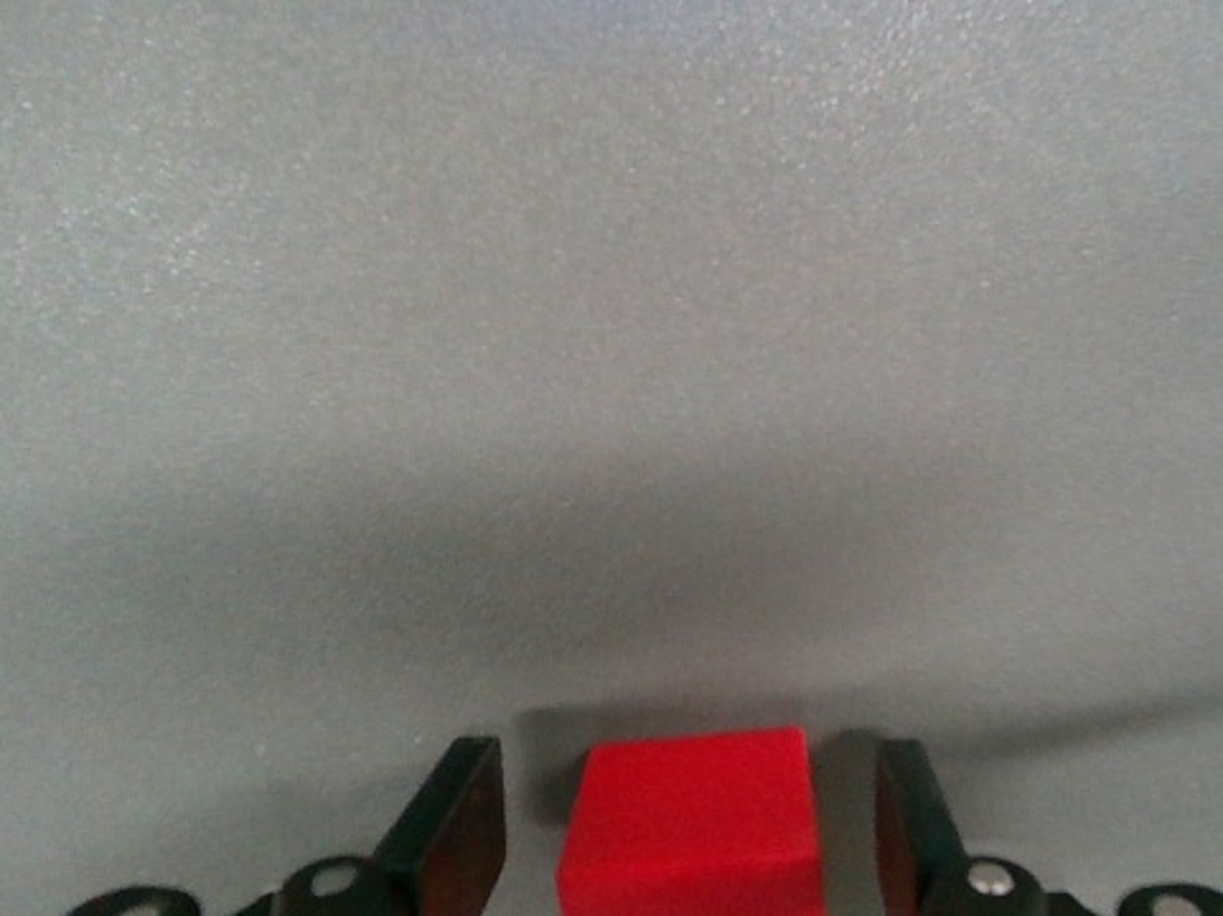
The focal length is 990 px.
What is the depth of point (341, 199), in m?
0.144
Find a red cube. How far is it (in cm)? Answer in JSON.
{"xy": [692, 889], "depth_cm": 12.7}
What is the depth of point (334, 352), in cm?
14.8
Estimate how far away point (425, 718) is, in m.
0.160
